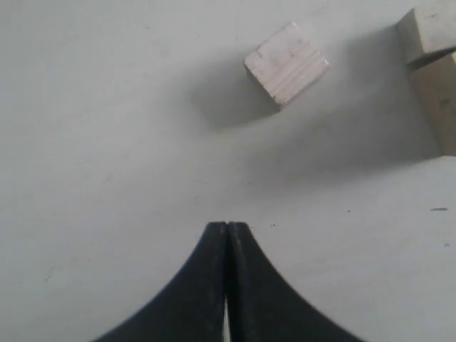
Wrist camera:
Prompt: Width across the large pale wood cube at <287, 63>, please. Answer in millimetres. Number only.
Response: 50

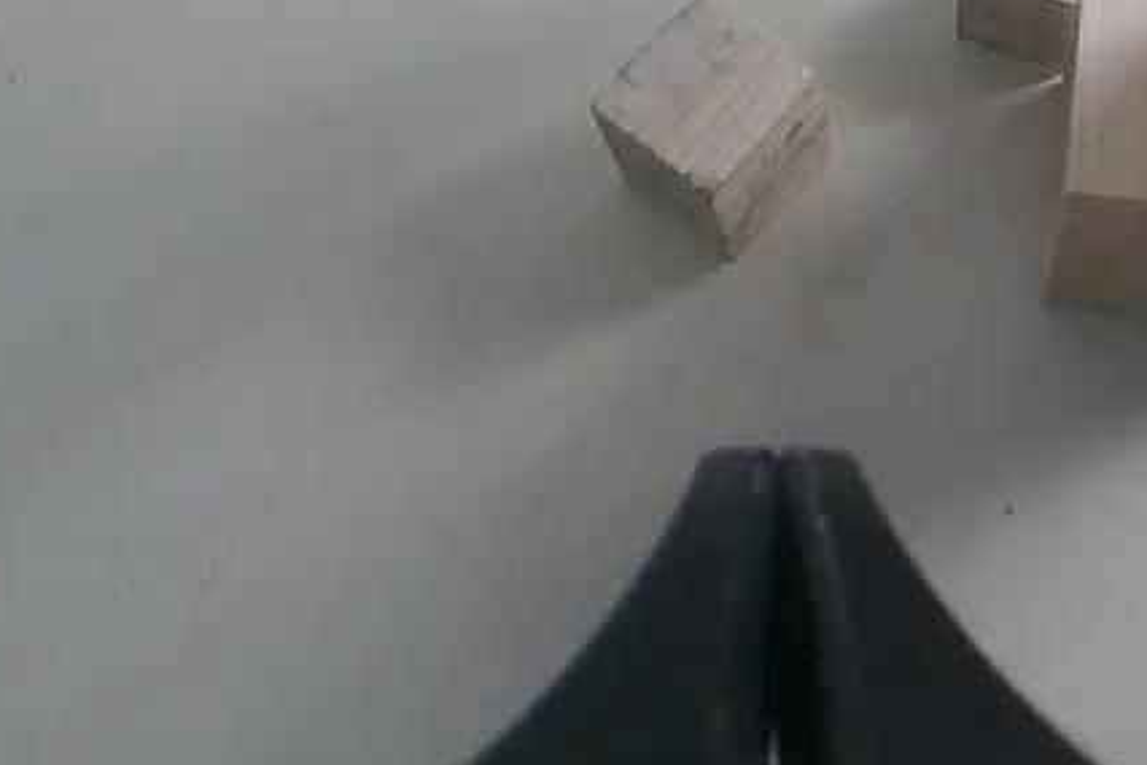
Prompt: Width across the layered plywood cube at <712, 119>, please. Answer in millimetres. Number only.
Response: 65

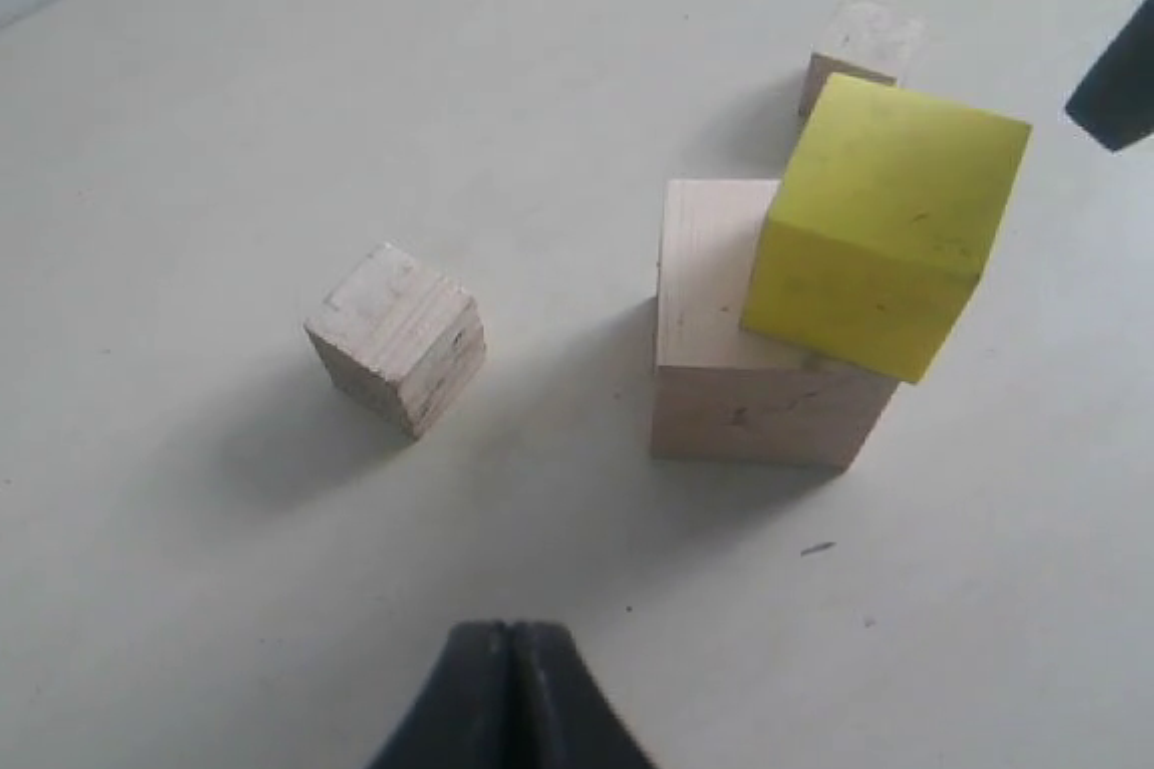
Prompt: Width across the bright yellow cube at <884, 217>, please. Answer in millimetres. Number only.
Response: 58

